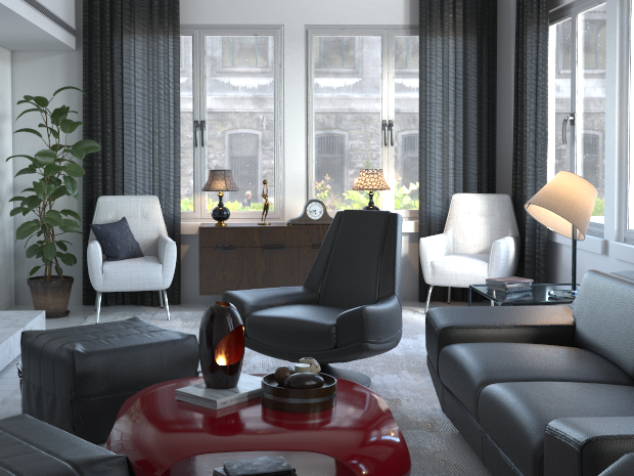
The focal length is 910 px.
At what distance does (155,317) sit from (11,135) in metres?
1.79

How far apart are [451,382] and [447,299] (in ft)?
11.2

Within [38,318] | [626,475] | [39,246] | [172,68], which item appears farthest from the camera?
[172,68]

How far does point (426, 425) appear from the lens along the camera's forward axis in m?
3.74

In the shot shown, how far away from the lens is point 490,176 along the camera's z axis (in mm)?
6842

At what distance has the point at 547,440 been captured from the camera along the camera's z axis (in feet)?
7.92

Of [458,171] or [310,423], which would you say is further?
[458,171]

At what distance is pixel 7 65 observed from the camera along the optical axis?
651 centimetres

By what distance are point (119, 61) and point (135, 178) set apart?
86 centimetres

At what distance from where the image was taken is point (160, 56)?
6569 mm

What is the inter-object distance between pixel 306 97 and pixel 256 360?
2573 mm

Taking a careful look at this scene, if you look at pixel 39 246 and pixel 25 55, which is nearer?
pixel 39 246

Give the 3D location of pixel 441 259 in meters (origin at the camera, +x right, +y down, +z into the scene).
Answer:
(0.85, 0.15, 6.28)

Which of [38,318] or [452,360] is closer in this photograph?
[452,360]

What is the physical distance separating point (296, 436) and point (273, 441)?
0.23 feet

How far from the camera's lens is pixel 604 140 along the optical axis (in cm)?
547

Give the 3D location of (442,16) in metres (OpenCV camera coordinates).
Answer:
(0.93, -1.64, 6.68)

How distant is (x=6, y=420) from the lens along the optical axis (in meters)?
2.52

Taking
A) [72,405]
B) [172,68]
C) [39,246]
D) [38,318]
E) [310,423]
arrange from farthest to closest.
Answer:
1. [172,68]
2. [39,246]
3. [38,318]
4. [72,405]
5. [310,423]

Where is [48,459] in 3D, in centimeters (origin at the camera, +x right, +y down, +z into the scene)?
(-64, 53, 218)

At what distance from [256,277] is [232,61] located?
165 centimetres

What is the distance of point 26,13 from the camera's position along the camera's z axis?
5.06 metres

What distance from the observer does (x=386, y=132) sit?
267 inches
